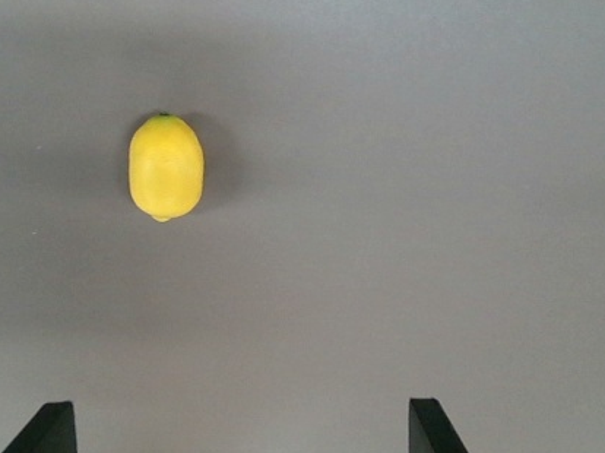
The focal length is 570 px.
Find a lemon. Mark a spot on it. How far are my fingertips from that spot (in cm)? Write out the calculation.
Where the fingertips would meet: pixel (242, 409), depth ≈ 16.4 cm
Lemon: pixel (167, 158), depth ≈ 44.3 cm
Forward = object depth - fingertip depth = 44.3 - 16.4 = 27.9 cm
Right of the fingertips ≈ -7.7 cm
Down from the fingertips ≈ -9.5 cm
Distance = sqrt(forward^2 + right^2 + down^2) = sqrt(27.9^2 + (-7.7)^2 + (-9.5)^2) = 30.5 cm
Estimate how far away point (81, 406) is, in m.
0.586
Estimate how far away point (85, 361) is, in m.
0.569
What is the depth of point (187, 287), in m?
0.543
